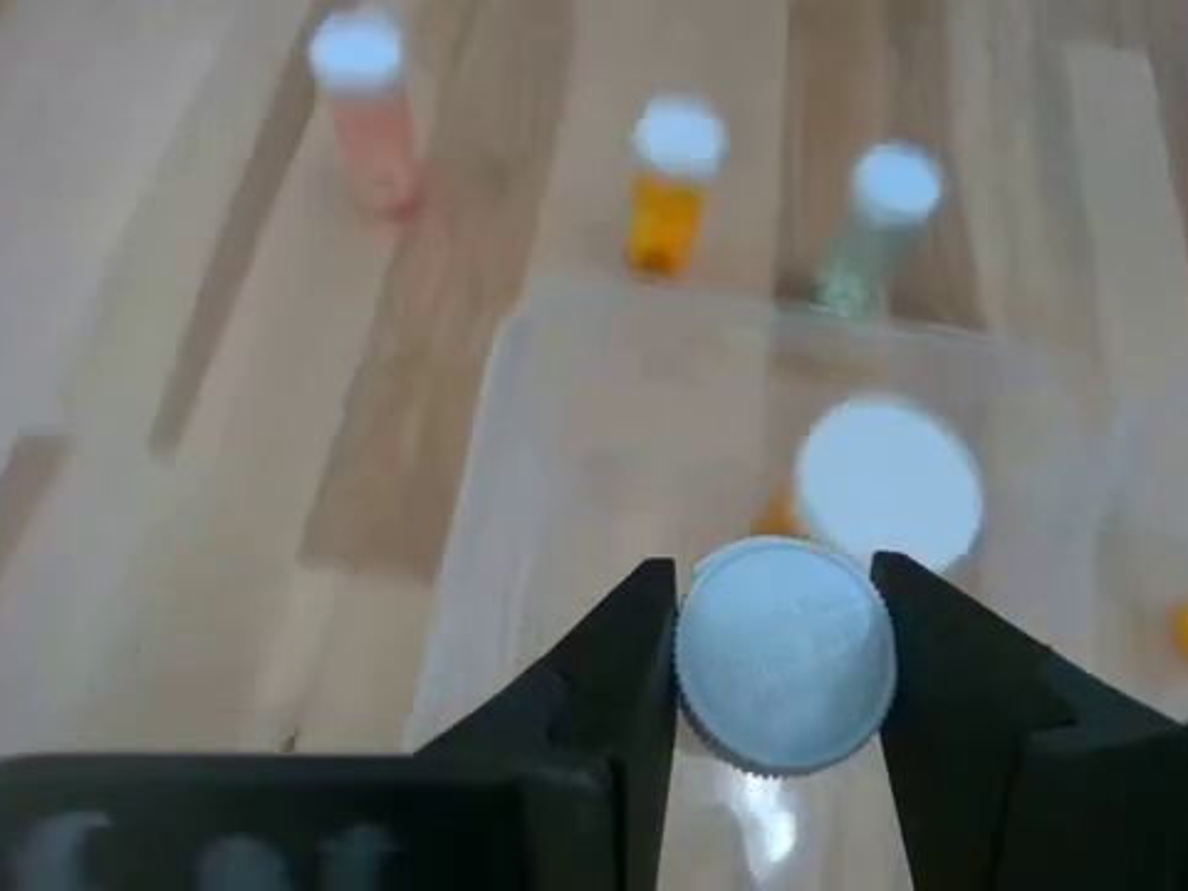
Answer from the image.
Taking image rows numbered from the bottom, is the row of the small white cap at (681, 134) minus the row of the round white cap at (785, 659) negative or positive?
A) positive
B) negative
A

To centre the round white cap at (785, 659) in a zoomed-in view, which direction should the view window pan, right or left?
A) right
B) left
A

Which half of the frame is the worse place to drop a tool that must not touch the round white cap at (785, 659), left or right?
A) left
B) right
B

